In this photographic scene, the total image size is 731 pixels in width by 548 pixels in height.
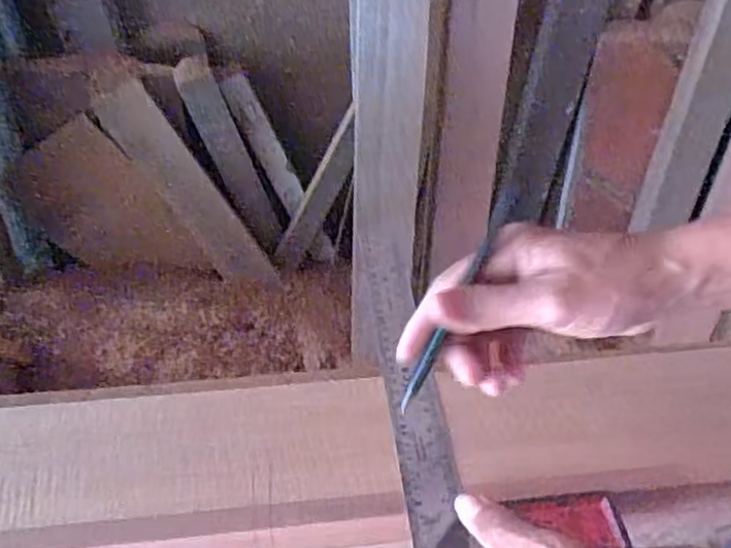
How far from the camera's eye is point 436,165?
54.75 inches

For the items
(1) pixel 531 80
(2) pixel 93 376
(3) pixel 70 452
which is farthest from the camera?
(1) pixel 531 80

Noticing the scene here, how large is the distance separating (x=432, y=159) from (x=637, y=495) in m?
1.031

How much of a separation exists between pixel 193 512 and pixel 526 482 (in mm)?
203

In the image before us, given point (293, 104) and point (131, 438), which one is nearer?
point (131, 438)

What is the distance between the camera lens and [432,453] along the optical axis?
0.434 meters

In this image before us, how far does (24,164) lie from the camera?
123.2cm

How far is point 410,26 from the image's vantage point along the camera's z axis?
1187 millimetres

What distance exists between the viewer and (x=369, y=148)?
1.319 meters

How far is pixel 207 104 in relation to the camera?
128.9cm

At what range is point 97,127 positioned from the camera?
1.237m

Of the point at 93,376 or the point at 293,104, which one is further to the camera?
the point at 293,104

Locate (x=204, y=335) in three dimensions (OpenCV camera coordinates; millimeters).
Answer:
(-309, 118, 1308)

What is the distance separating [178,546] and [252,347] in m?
0.945

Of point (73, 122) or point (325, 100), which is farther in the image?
point (325, 100)

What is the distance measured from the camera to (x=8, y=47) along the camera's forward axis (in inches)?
44.24

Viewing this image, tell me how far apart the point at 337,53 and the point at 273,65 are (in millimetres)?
131

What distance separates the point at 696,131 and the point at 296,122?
0.782 meters

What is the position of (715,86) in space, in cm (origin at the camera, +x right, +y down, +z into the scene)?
(63.0, -33.9, 122.8)

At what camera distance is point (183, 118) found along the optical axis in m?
1.275

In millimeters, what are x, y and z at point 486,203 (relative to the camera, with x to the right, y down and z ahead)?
(260, -152, 1467)

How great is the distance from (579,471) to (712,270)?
0.511ft

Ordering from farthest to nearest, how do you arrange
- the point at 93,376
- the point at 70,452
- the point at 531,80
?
the point at 531,80 → the point at 93,376 → the point at 70,452
